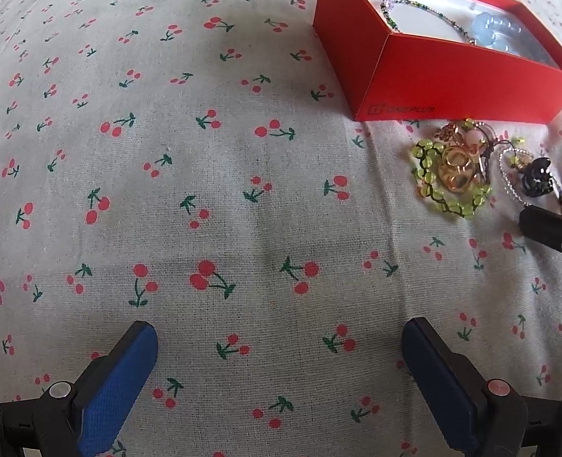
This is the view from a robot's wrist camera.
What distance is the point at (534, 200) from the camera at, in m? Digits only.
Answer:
0.149
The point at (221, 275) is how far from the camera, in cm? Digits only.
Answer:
12.5
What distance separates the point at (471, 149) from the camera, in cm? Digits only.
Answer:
15.5
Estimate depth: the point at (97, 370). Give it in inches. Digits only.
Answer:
3.0
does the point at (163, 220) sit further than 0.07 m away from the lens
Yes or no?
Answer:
Yes
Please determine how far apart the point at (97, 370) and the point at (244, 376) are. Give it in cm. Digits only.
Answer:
5.4
